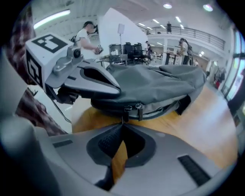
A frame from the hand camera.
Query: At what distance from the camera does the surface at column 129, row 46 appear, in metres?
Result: Depth: 2.468 metres.
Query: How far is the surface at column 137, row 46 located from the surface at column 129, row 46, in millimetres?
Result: Looks like 499 millimetres.
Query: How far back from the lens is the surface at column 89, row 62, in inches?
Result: About 4.8 inches from the camera.
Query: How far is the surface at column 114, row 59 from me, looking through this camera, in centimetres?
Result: Depth: 119.1 centimetres.
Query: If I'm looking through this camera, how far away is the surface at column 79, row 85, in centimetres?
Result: Somewhere near 8.2 centimetres.
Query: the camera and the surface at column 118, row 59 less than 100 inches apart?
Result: yes
